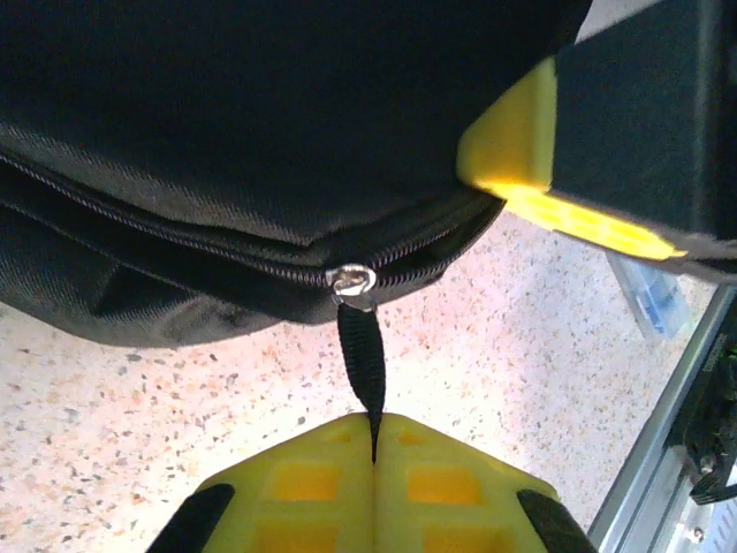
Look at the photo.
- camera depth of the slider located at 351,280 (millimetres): 116
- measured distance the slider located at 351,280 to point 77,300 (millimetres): 87
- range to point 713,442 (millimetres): 353
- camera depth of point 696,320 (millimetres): 377
